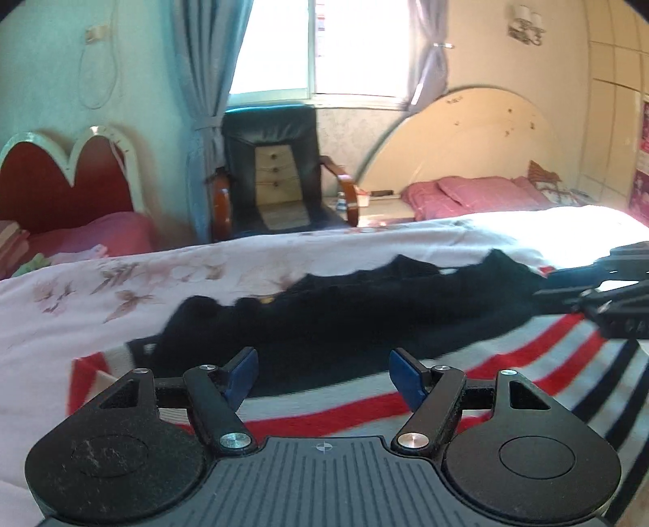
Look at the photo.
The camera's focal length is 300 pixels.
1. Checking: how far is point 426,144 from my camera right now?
153 cm
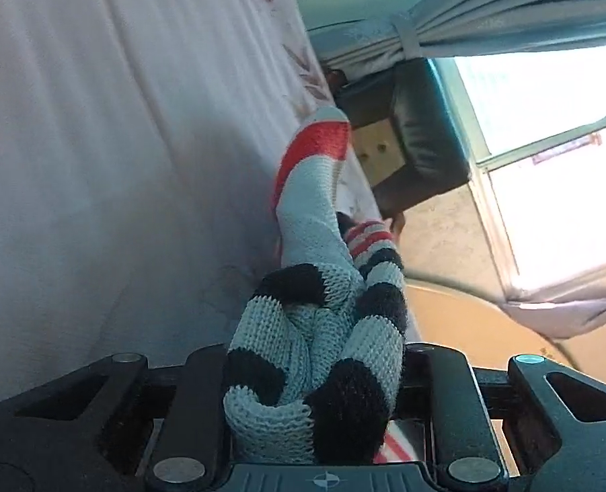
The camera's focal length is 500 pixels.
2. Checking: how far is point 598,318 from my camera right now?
163 cm
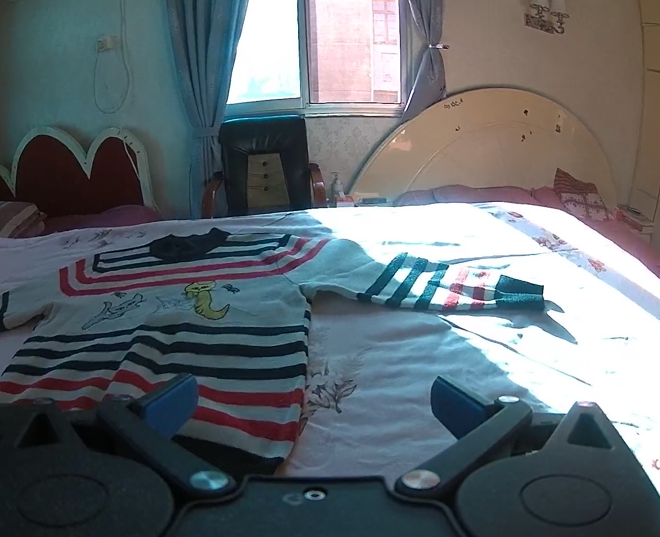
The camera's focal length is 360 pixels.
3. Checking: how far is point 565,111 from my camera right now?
175 cm
